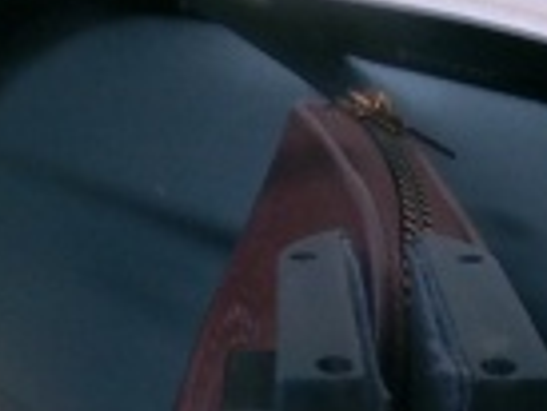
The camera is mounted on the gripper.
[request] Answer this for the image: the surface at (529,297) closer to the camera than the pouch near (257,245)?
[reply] no
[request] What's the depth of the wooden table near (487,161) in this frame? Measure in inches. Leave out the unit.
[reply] wooden table not visible
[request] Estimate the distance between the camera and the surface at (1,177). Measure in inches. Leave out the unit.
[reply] 11.6
